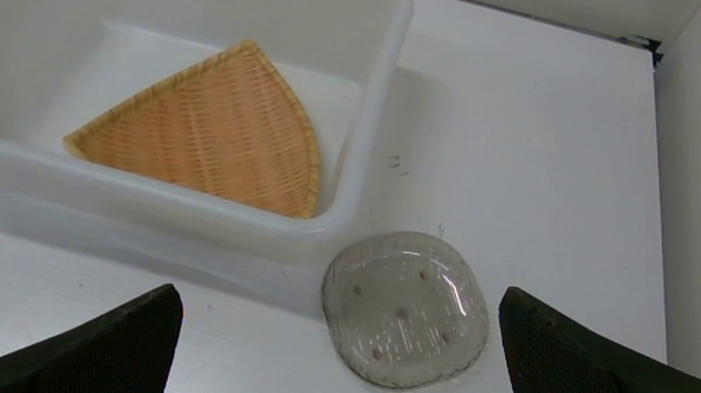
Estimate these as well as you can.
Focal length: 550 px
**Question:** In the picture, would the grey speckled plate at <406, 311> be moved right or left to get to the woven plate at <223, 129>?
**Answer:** left

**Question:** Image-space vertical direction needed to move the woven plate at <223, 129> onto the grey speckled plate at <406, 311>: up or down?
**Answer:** down

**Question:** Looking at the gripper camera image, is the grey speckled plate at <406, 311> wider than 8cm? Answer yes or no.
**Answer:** yes

